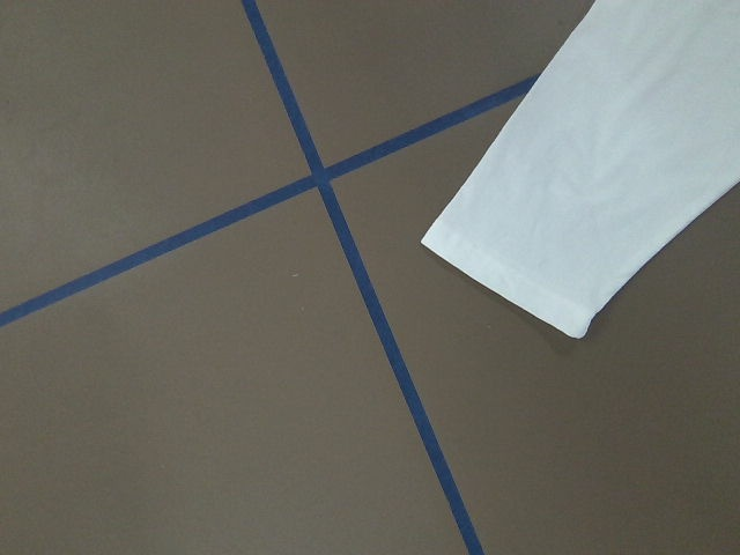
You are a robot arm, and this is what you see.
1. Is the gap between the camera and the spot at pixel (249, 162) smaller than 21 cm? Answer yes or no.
No.
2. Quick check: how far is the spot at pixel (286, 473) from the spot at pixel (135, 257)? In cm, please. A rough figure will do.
20 cm.
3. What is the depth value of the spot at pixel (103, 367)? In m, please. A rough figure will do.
0.42 m.
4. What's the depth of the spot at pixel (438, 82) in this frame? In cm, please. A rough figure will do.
40 cm.
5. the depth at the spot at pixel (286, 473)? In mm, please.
400 mm.
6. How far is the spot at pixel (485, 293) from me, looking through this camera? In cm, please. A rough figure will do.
39 cm.
